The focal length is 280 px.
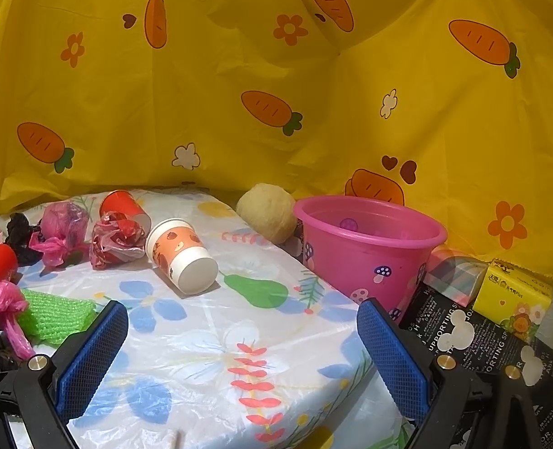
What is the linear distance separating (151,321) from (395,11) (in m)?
0.72

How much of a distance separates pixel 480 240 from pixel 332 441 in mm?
432

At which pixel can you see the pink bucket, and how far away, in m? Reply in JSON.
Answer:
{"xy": [372, 247], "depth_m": 0.319}

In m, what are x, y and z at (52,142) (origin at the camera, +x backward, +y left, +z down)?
(-0.472, 0.506, -0.195)

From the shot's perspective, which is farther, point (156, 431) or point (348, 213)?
point (348, 213)

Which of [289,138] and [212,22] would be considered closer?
[212,22]

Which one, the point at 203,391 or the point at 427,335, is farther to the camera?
the point at 427,335

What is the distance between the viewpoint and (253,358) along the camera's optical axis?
23.5 cm

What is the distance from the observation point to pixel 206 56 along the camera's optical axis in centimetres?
56.8

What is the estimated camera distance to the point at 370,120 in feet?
1.99

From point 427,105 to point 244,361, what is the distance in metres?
0.56

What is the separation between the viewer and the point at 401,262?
0.32 meters

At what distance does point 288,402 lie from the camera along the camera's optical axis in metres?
0.19

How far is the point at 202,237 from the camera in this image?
0.45 meters

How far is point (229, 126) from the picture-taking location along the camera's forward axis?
0.65m

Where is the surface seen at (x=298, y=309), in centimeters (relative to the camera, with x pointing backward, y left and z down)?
(-31.1, -2.7, 9.7)

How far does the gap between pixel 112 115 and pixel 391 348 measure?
595 mm

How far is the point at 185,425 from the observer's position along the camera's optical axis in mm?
159
